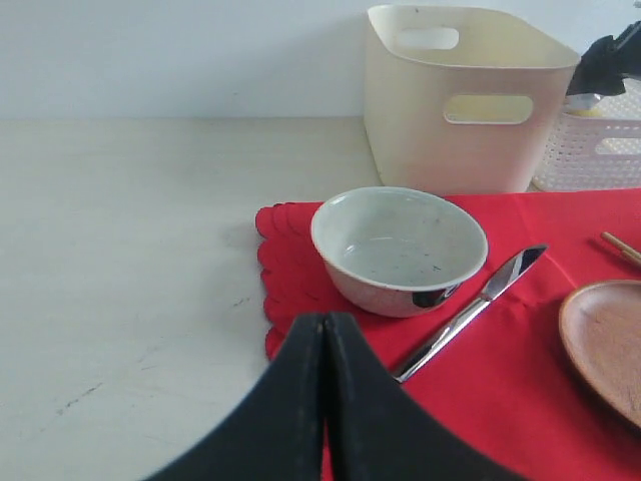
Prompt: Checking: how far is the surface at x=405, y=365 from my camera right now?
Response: approximately 12.2 inches

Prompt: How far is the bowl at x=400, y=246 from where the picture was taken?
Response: approximately 15.9 inches

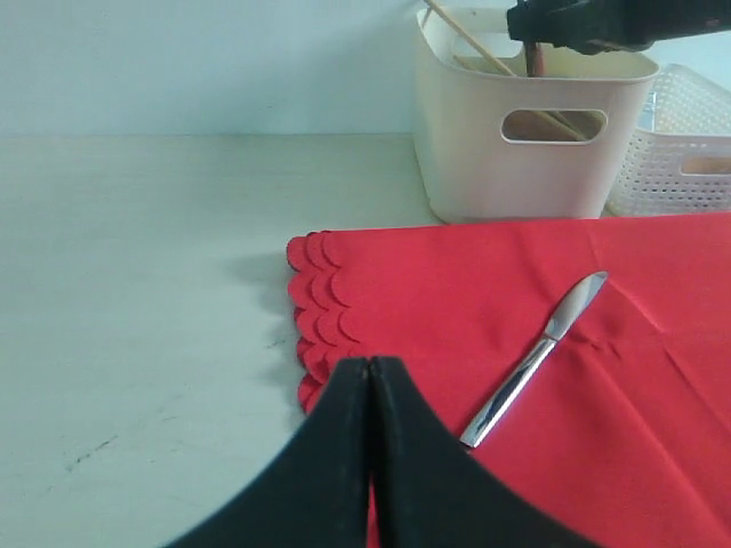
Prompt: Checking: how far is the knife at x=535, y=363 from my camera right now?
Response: approximately 13.8 inches

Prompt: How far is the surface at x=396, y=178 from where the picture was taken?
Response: approximately 22.3 inches

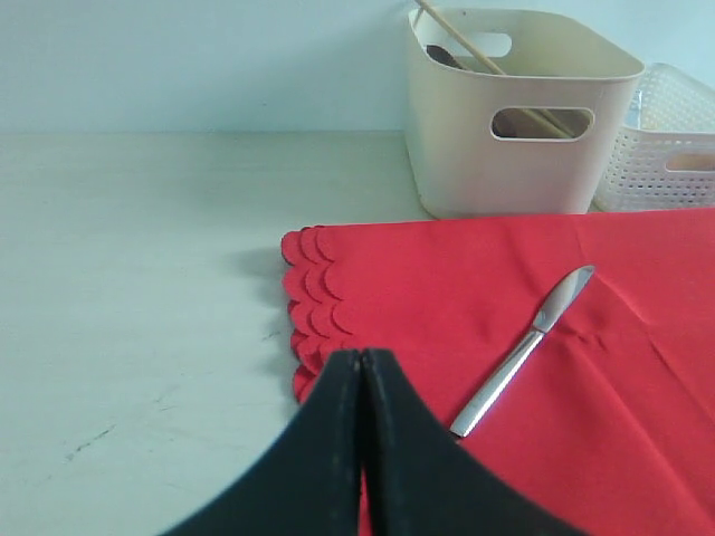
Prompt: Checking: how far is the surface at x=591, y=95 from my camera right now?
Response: approximately 16.3 inches

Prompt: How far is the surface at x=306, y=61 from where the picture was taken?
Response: approximately 24.3 inches

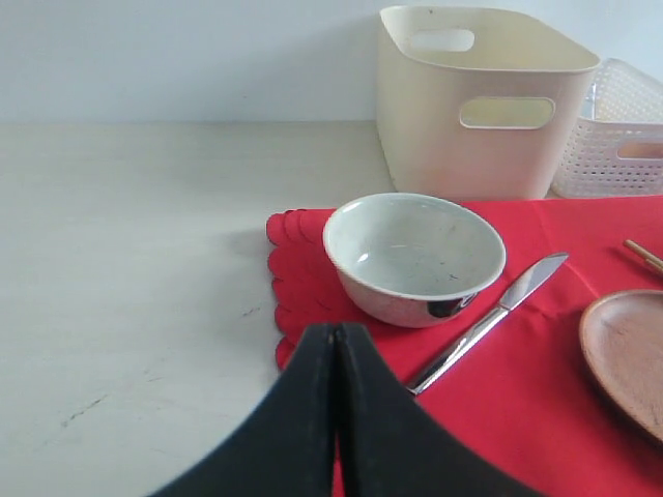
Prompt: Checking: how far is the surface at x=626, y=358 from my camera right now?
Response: approximately 13.0 inches

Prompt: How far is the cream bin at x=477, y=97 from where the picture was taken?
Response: approximately 16.0 inches

